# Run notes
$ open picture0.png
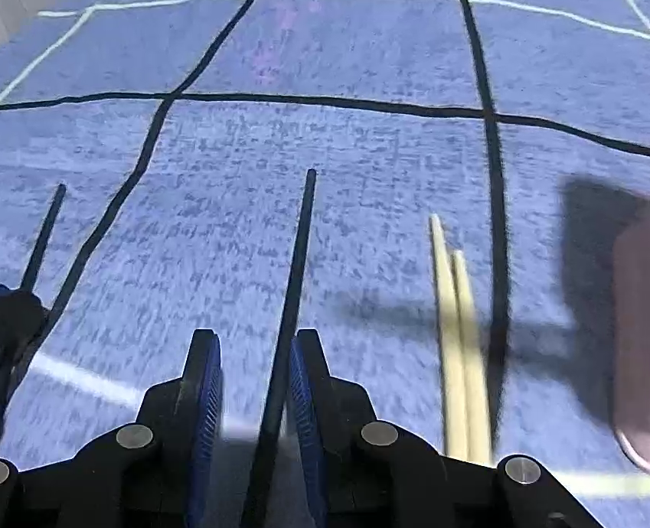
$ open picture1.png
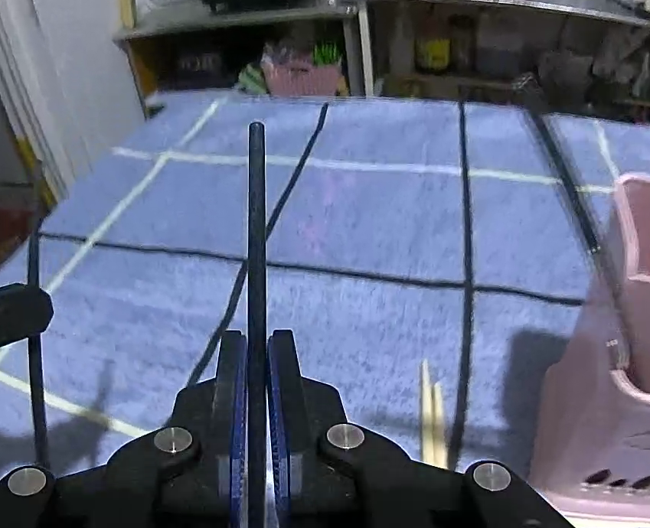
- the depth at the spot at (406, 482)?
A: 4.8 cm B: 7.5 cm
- B
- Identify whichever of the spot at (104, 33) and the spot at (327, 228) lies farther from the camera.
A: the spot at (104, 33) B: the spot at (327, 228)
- A
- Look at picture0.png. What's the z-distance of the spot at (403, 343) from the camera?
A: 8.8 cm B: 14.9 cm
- B
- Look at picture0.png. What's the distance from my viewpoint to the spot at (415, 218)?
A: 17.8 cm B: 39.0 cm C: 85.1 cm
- A
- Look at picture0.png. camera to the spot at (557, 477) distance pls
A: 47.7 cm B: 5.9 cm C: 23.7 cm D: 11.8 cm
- D
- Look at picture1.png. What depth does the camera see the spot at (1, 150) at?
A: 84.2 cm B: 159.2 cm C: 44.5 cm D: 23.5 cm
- B
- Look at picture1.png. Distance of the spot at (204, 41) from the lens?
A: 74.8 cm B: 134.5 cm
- B
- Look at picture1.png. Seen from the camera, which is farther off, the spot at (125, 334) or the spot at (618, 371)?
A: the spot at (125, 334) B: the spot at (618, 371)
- A
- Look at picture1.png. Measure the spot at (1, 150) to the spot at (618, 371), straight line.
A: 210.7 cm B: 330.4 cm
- A
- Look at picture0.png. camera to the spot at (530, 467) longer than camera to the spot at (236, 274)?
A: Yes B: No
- B
